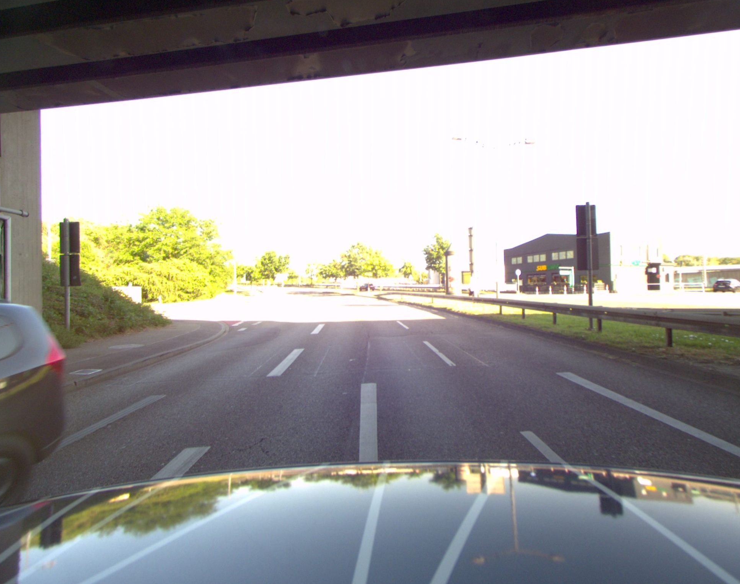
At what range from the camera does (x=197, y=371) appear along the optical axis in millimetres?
7875

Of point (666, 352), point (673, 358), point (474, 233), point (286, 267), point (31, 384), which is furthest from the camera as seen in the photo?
point (286, 267)

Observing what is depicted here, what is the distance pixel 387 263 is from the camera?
1987 inches

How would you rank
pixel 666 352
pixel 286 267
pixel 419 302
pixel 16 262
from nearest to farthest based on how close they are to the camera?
1. pixel 666 352
2. pixel 16 262
3. pixel 419 302
4. pixel 286 267

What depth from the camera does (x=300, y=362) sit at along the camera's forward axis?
817 centimetres

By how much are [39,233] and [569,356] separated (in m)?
12.8

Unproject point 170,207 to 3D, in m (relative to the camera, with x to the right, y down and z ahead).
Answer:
(-30.13, -12.88, 54.55)

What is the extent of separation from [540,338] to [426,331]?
4.06 meters

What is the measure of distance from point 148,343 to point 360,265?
49.3m

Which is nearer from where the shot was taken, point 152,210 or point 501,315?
point 501,315

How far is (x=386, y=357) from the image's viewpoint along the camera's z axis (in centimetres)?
806

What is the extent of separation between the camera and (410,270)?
2564 inches

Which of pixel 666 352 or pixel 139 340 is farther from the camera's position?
pixel 139 340

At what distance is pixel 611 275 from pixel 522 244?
580 inches

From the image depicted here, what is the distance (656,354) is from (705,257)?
6966cm

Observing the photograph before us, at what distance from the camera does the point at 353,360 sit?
8.08 metres

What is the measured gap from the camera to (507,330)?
11.4 metres

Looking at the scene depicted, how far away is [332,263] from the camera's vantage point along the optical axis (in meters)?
72.5

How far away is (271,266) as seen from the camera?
55.3 m

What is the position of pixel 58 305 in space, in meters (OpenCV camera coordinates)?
(-10.05, 0.43, 11.85)

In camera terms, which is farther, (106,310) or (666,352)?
(106,310)

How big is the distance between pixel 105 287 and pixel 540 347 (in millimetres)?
18746

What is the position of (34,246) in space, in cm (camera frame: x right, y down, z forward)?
(-798, -111, 875)
